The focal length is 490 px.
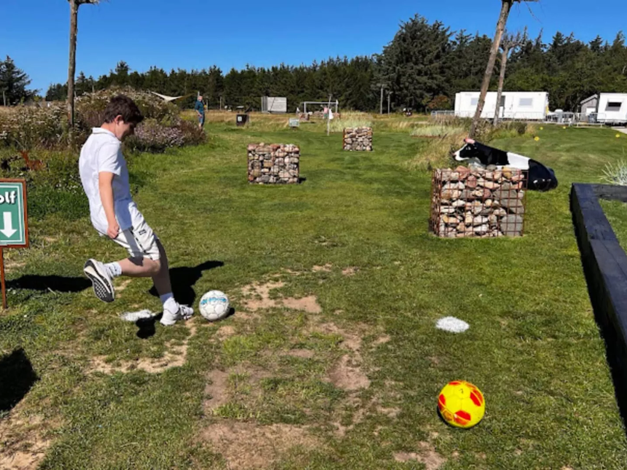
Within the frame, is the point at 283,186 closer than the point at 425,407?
No

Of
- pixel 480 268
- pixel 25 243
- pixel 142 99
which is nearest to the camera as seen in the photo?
pixel 25 243

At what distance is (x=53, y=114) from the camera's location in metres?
13.9

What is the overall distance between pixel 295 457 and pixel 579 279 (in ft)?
14.8

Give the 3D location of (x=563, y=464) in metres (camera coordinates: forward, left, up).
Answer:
(2.74, -1.38, -1.27)

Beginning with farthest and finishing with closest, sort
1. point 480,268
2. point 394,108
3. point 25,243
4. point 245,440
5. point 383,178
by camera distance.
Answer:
point 394,108 → point 383,178 → point 480,268 → point 25,243 → point 245,440

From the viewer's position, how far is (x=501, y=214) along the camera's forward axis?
760 cm

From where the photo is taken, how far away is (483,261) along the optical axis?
6.49 m

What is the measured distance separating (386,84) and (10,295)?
2703 inches

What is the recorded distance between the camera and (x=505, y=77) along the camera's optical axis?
250 ft

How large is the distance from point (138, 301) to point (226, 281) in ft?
3.35

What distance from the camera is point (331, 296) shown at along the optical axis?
5.24m

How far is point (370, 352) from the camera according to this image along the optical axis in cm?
400

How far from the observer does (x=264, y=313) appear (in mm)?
4750

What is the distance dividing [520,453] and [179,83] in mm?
76286

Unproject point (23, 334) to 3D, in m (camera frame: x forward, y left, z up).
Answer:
(4.10, 2.42, -0.83)

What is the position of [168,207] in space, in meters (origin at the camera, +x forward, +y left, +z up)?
(9.55, 2.81, 0.53)

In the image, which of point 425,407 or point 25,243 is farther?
point 25,243

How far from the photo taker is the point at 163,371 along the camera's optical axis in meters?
3.63

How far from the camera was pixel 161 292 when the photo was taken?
171 inches

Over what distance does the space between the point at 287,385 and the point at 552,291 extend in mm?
3447

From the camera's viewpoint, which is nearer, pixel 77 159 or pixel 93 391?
pixel 93 391

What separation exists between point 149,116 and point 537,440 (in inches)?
755
